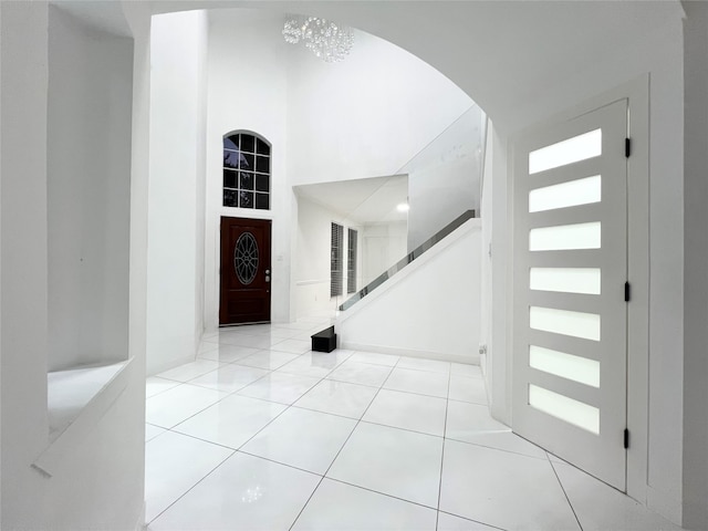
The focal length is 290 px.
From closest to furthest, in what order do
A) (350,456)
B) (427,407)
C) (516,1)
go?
(516,1) < (350,456) < (427,407)

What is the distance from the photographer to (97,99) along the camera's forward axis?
116 cm

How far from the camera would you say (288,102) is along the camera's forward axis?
6.81 meters

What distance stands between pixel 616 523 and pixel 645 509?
23 cm

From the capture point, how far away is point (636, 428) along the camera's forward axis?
5.13 ft

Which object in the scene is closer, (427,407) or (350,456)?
(350,456)

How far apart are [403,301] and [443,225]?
151cm

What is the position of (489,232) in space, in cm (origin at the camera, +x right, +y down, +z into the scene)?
(135, -32, 285)

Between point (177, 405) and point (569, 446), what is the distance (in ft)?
10.1

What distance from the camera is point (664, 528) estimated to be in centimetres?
138

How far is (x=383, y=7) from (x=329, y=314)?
6.82 m

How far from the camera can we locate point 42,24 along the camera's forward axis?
0.66 meters

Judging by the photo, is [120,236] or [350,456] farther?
[350,456]

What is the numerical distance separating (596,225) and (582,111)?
0.74 m

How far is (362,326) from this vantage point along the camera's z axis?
439 centimetres

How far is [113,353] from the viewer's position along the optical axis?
1163 millimetres

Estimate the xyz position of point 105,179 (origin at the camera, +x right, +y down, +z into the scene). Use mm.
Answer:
(-1004, -347, 1158)

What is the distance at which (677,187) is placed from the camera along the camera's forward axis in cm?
141

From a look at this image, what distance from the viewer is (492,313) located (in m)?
2.39

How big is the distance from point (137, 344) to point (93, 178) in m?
0.73

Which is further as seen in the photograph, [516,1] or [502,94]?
[502,94]

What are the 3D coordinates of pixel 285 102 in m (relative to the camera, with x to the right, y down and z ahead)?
(-1.62, -3.88, 6.81)

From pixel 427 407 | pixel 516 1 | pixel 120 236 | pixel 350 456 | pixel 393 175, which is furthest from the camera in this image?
pixel 393 175
